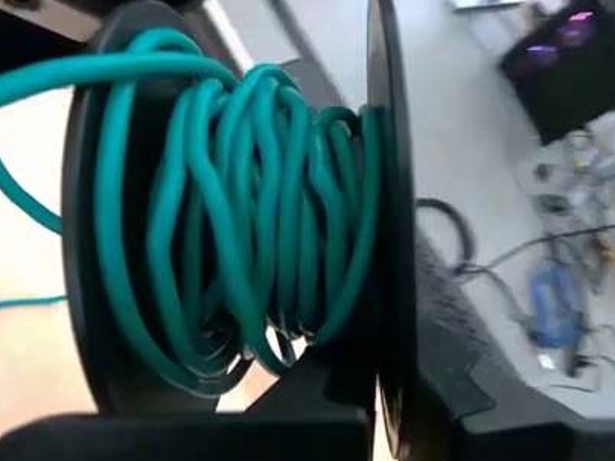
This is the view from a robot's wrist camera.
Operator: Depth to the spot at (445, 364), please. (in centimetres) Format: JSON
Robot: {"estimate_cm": 7.0}
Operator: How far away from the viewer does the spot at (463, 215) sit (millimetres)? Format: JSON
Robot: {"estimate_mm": 1668}
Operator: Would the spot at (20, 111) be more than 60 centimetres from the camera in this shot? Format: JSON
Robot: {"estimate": false}
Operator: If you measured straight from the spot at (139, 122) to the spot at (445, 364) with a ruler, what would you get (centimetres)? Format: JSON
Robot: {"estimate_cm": 6.4}
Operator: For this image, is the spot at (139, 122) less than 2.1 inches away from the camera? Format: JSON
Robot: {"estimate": false}
